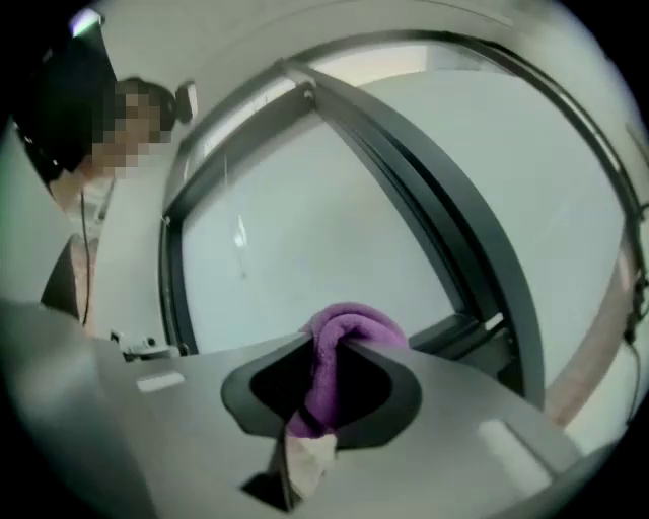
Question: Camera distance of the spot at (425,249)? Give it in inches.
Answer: Approx. 11.3 inches.

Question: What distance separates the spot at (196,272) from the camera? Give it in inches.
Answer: Approx. 19.2 inches.

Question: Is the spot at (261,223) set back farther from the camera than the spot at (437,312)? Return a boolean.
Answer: True

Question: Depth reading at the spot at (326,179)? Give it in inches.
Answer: Approx. 15.4 inches.

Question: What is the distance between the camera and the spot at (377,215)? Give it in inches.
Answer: Approx. 13.3 inches.

